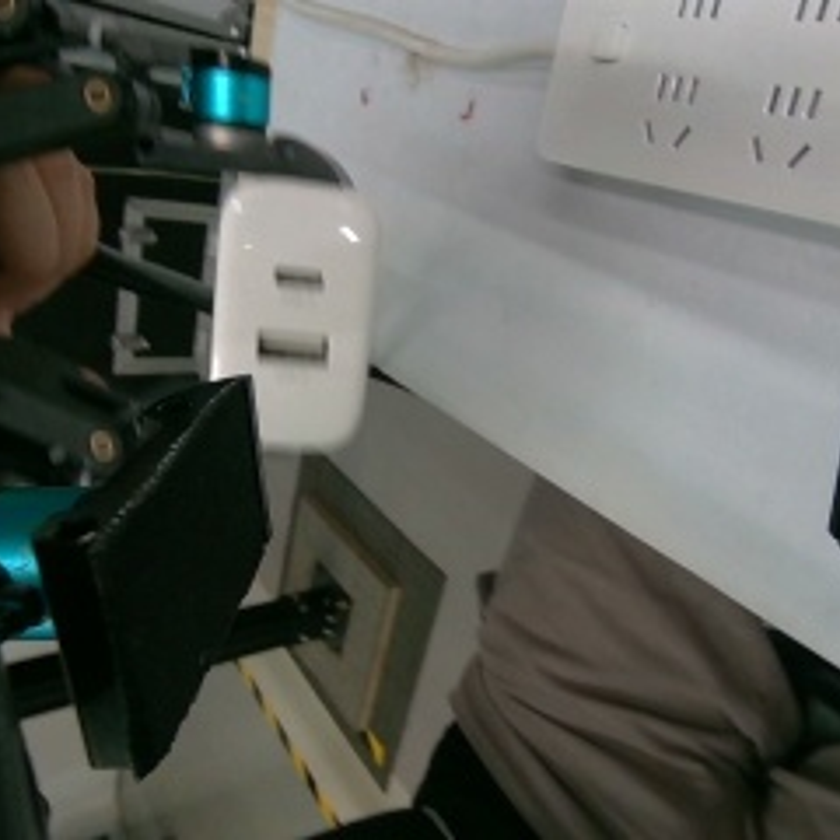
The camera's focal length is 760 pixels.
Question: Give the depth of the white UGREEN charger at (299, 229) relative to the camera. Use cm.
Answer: Approximately 13.6 cm

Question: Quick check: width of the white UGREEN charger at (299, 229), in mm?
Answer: Approximately 28 mm

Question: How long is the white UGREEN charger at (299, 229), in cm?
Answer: Approximately 5.4 cm

